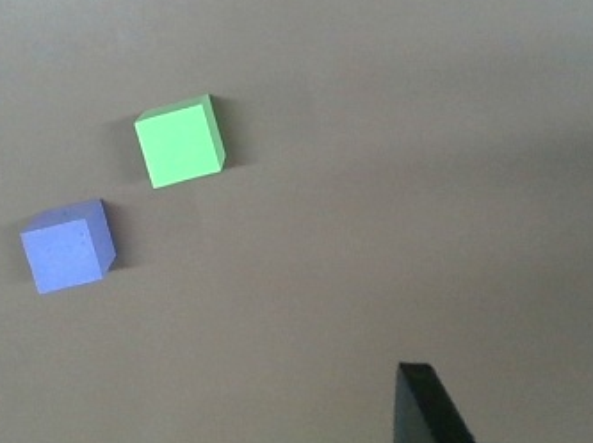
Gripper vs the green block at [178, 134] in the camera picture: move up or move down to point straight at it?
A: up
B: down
A: up
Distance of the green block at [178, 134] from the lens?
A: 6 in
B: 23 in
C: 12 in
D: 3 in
B: 23 in
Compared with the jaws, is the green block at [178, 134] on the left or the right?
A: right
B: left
B: left
